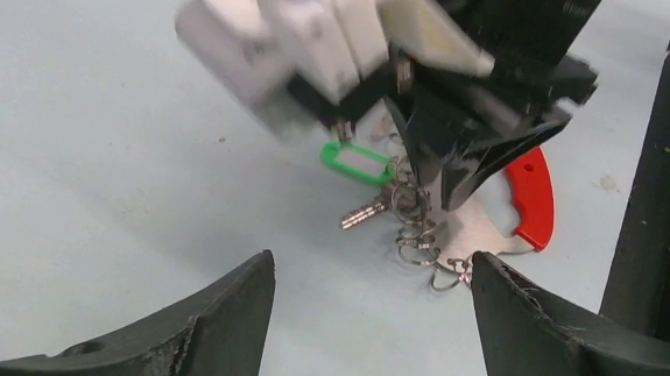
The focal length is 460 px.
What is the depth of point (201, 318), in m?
0.089
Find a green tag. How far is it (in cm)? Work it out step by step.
Position in the image: (353, 161)
Endpoints: (323, 148), (394, 177)
Apparent size = sqrt((394 - 323)^2 + (177 - 148)^2) = 77 px
Real size ≈ 4.9 cm
Distance = focal length * real size / apparent size = 460 * 4.9 / 77 = 29.3 cm
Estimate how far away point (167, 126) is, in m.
0.294
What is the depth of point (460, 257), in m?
0.260
